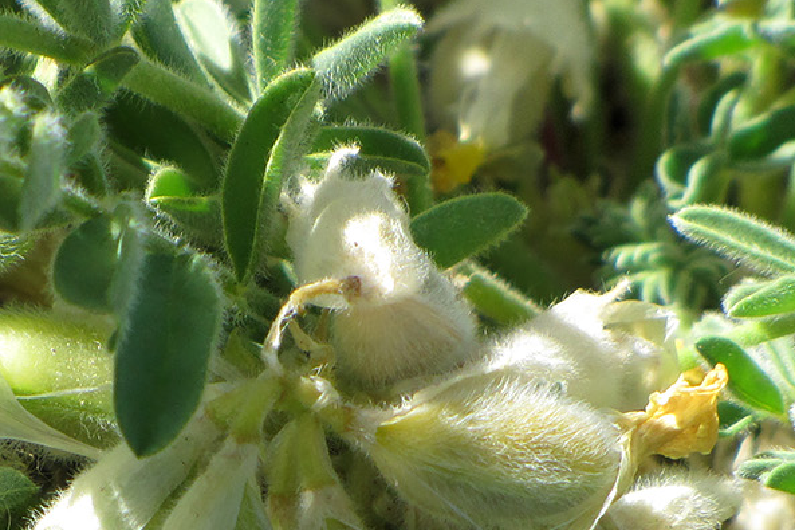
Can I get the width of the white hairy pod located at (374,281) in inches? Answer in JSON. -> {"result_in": 0.4}
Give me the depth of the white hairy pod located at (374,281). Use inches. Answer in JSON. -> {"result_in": 5.8}
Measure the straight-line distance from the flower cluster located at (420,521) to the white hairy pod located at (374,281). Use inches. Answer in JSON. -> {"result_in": 0.7}
